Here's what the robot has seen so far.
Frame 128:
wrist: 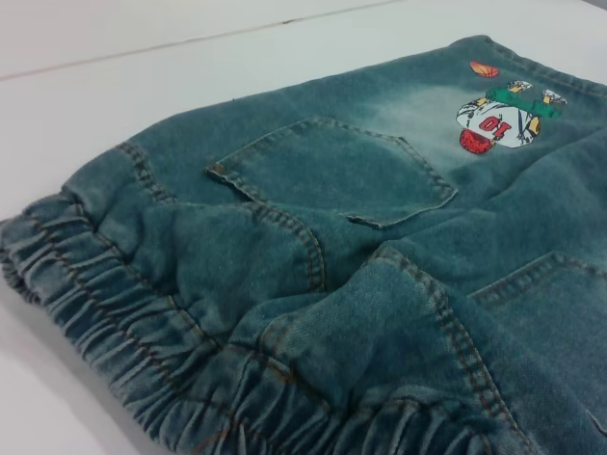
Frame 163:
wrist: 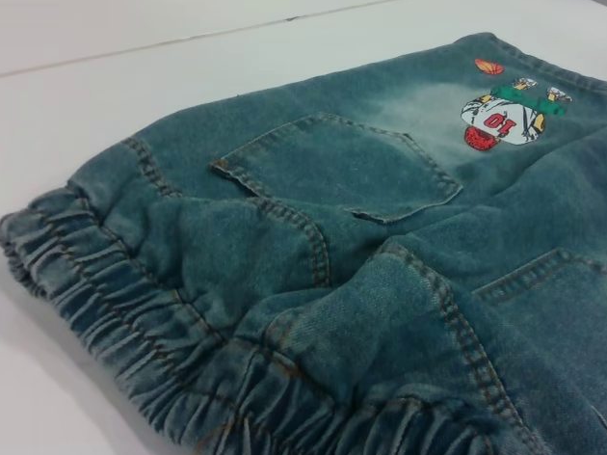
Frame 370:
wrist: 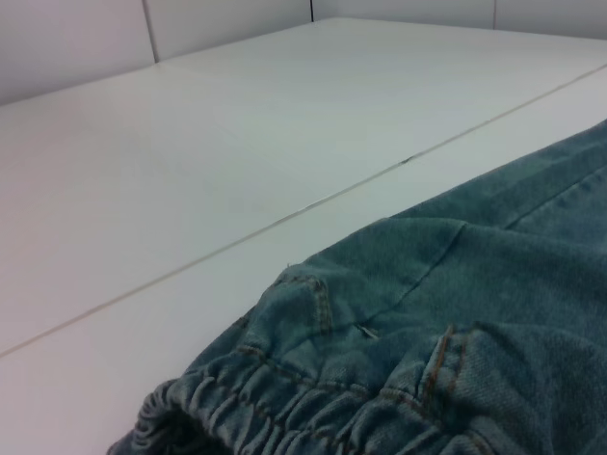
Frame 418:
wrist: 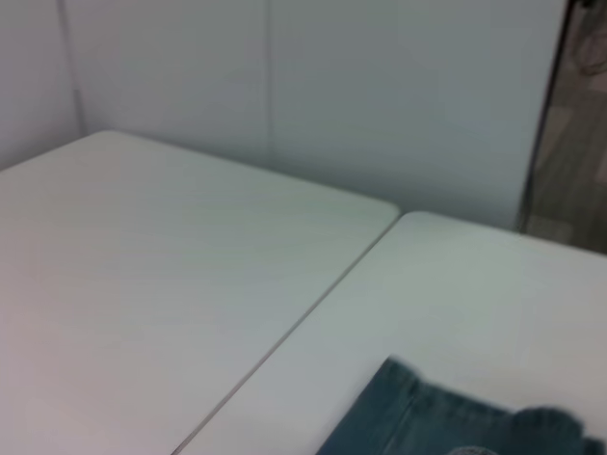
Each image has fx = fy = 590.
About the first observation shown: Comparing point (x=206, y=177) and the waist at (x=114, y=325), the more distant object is point (x=206, y=177).
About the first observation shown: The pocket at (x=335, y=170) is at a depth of 0.372 m.
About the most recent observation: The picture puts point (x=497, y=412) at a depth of 0.499 m.
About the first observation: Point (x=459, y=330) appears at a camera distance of 0.266 m.
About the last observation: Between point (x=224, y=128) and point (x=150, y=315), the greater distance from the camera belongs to point (x=224, y=128).
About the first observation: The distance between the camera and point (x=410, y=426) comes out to 0.233 m.
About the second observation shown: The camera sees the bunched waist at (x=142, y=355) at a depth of 0.246 m.
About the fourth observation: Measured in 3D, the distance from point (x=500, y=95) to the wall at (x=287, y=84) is 0.297 m.
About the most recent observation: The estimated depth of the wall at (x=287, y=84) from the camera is 0.861 m.
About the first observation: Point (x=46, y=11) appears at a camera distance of 0.467 m.
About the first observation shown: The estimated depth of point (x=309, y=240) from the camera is 0.303 m.
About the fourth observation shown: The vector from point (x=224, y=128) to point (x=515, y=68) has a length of 0.444 m.
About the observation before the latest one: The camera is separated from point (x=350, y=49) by 0.902 m.
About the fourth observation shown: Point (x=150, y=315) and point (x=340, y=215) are 0.299 m apart.
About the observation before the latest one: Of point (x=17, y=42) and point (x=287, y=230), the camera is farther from point (x=17, y=42).
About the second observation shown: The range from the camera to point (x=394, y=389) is 0.246 m.
